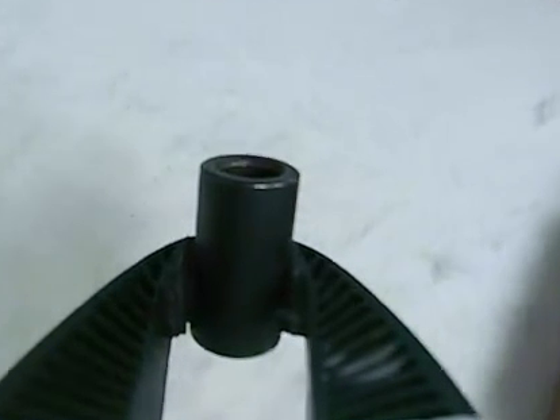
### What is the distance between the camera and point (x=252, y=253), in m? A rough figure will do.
Approx. 0.12 m.

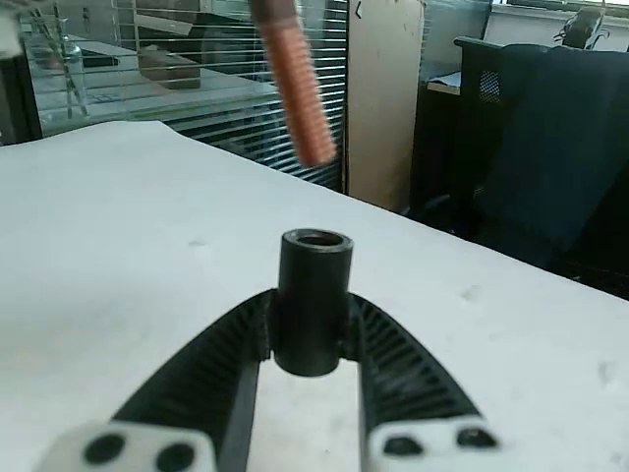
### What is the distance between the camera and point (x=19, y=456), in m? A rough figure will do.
Approx. 0.22 m.

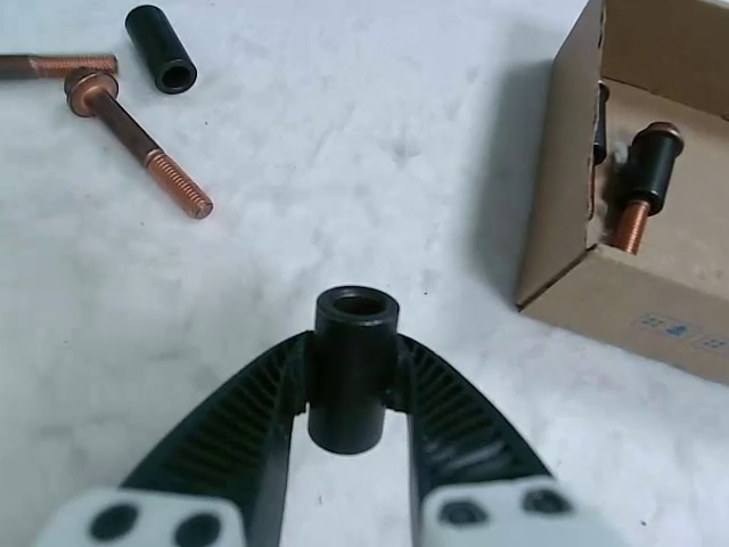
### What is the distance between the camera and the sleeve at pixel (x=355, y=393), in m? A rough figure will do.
Approx. 0.12 m.

